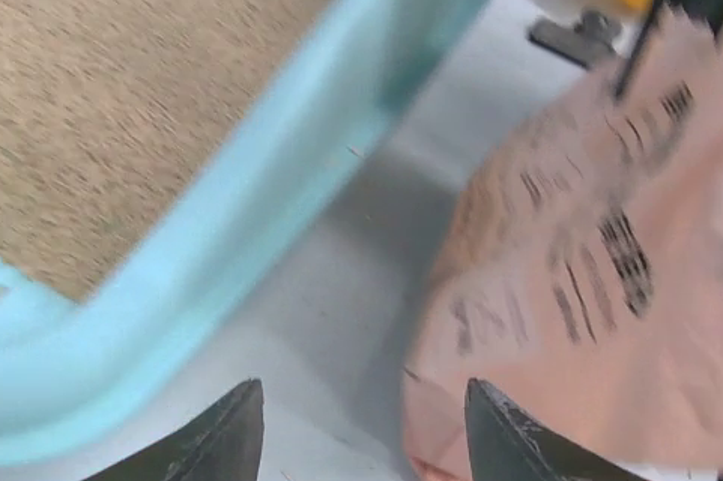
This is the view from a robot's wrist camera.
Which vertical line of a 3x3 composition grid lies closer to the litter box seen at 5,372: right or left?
left
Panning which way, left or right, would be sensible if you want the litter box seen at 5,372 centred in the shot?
left
